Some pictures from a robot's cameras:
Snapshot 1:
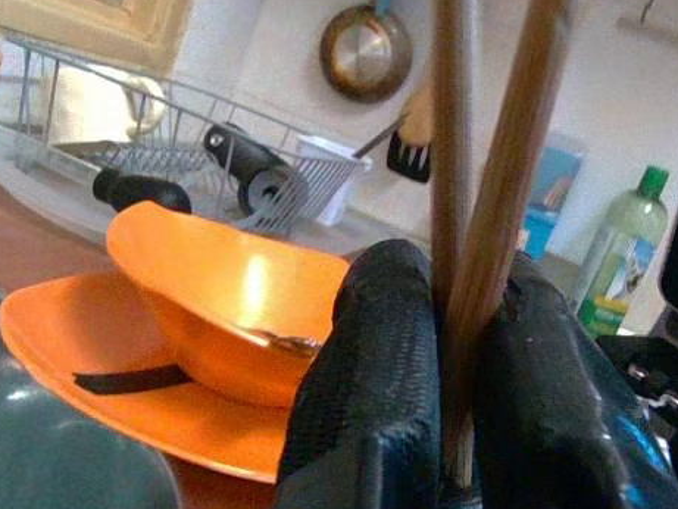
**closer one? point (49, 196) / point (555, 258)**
point (49, 196)

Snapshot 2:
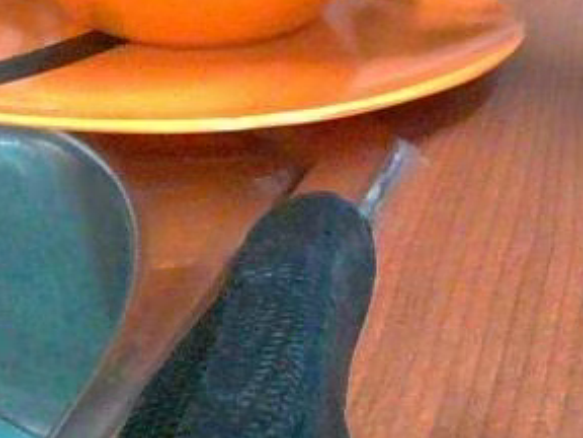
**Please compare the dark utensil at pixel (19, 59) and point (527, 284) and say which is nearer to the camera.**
point (527, 284)

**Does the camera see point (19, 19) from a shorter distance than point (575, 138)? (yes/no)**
no

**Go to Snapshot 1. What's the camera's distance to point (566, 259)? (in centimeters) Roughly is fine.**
82

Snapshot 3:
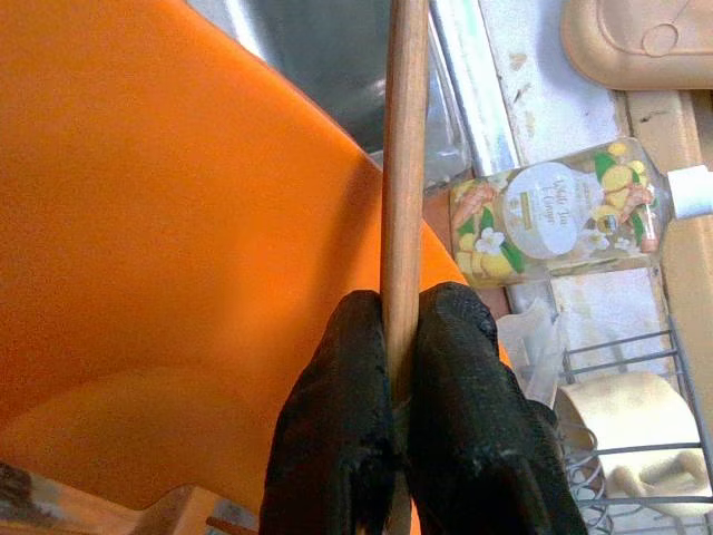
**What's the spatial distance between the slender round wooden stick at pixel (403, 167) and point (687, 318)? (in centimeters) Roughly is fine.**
41

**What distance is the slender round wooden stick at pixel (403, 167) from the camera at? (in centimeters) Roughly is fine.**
9

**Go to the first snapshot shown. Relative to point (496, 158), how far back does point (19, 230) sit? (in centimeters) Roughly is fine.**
40

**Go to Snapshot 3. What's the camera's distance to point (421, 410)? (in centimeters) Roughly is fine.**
7

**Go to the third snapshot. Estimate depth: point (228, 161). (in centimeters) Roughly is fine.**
8

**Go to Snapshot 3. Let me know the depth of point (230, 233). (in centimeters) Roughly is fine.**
9

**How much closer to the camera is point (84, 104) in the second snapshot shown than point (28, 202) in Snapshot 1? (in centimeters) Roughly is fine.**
25

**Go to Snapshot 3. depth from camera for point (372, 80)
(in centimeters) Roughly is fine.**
33

